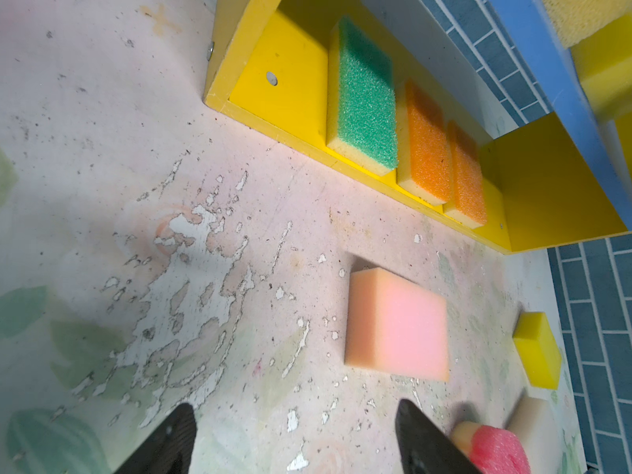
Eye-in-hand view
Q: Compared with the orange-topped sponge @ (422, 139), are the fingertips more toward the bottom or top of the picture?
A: The fingertips are closer to the bottom edge than the orange-topped sponge @ (422, 139).
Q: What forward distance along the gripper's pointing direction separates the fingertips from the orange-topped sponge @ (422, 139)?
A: That'd be 23.9 centimetres.
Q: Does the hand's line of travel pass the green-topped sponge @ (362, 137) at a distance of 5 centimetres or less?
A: No.
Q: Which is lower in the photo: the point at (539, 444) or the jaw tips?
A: The point at (539, 444) is lower in the photo.
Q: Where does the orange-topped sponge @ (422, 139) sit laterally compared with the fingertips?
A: I'd say 14.0 centimetres to the right.
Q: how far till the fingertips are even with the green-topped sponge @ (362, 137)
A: 17.5 centimetres along the approach axis.
